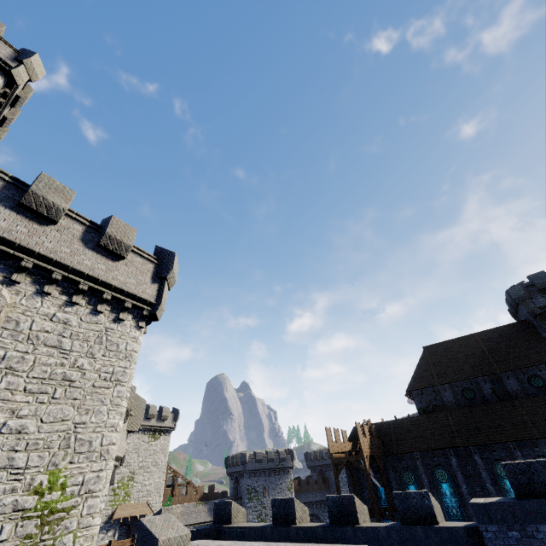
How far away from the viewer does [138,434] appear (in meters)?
41.6

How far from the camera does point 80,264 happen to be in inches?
458

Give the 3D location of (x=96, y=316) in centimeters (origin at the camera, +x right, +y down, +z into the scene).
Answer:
(-756, 188, 1171)

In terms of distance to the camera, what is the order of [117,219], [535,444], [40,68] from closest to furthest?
[117,219]
[40,68]
[535,444]

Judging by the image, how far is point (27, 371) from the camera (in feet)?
30.0

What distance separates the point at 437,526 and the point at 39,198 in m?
19.2

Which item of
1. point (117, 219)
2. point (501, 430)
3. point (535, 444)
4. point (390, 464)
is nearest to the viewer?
point (117, 219)

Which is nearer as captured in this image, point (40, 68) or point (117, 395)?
point (117, 395)

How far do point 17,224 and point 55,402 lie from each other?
668 centimetres

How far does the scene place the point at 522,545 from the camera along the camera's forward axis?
817 cm

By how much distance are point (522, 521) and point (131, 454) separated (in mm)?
46180

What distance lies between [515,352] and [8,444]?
1581 inches

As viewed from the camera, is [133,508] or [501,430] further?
[133,508]

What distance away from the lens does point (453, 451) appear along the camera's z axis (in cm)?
2594

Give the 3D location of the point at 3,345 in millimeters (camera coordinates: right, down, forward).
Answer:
(-8796, 2356, 8922)

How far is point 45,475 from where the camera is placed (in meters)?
8.52

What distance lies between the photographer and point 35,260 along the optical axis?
34.0 ft

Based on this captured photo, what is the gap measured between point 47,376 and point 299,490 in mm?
62280

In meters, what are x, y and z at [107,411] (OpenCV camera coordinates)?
(-6.44, 5.38, 10.60)

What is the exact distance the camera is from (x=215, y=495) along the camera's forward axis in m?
48.1

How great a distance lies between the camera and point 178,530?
954 cm

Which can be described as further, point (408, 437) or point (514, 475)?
point (408, 437)

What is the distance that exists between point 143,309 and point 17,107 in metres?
21.7
